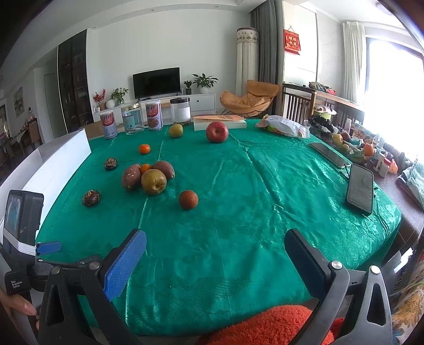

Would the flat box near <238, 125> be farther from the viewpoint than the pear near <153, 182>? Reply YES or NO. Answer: YES
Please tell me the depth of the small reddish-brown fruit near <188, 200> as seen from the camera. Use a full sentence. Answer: Measured from the camera, the small reddish-brown fruit near <188, 200> is 0.260 m away.
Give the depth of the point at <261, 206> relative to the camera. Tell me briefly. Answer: The scene depth at the point at <261, 206> is 0.273 m.
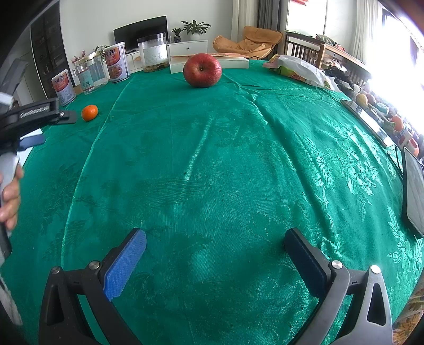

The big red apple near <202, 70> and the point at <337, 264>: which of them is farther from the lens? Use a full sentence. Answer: As for the big red apple near <202, 70> and the point at <337, 264>, the farther away is the big red apple near <202, 70>.
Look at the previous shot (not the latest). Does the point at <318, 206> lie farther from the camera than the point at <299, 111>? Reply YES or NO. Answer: NO
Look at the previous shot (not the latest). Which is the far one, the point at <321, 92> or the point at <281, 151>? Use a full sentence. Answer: Of the point at <321, 92> and the point at <281, 151>, the one farther from the camera is the point at <321, 92>.
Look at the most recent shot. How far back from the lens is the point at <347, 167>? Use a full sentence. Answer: The point at <347, 167> has a depth from the camera of 0.151 m.
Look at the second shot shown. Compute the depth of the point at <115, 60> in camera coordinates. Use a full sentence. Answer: From the look of it, the point at <115, 60> is 0.289 m from the camera.
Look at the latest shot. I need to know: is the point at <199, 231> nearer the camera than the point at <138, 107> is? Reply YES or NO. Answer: YES
